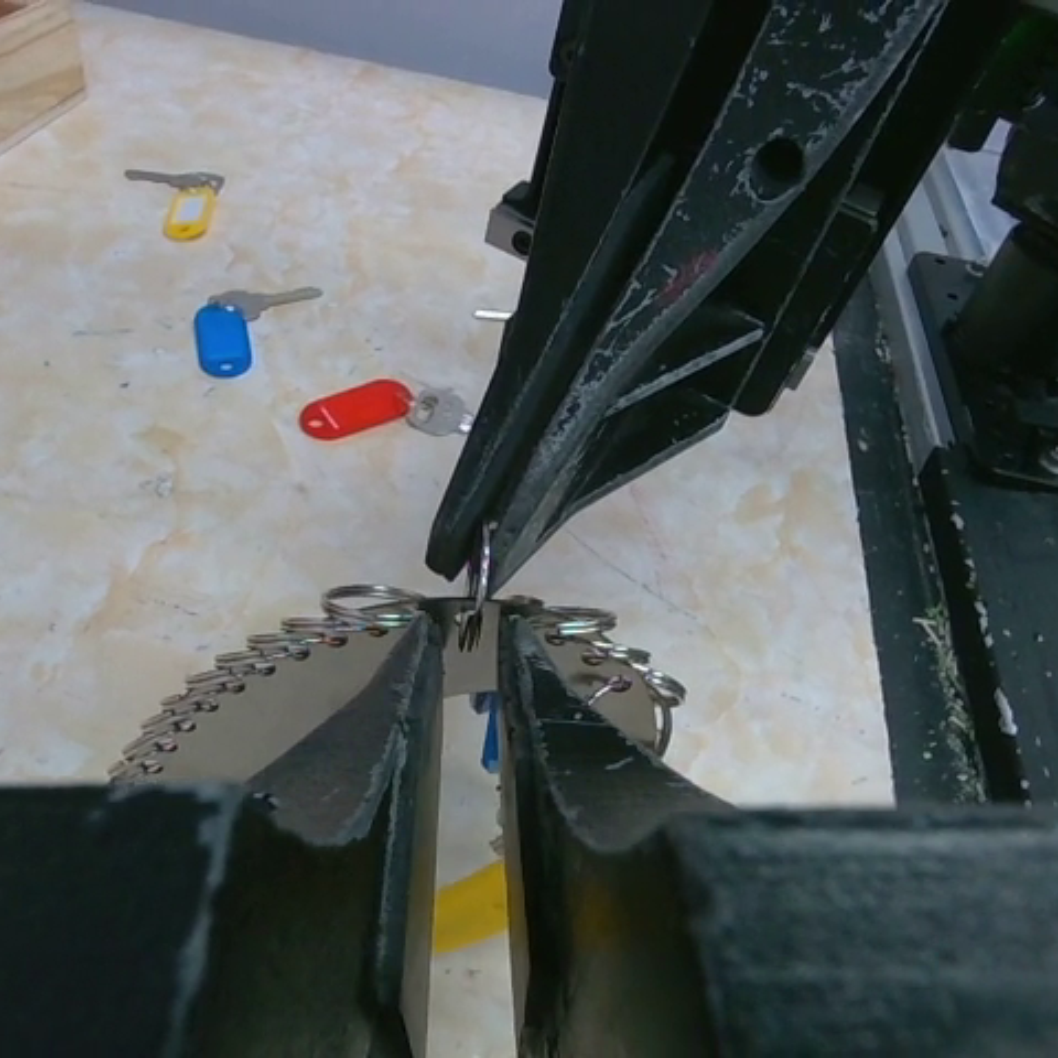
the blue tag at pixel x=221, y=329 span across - 2.2 cm
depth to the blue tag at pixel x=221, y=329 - 37.4 cm
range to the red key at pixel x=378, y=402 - 35.8 cm
